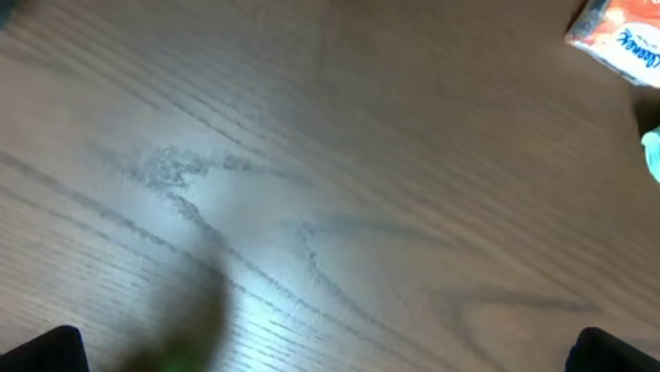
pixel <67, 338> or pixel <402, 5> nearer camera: pixel <67, 338>
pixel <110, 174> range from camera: 0.302 m
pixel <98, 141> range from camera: 0.296 m
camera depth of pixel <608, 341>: 0.085 m
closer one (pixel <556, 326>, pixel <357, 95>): pixel <357, 95>
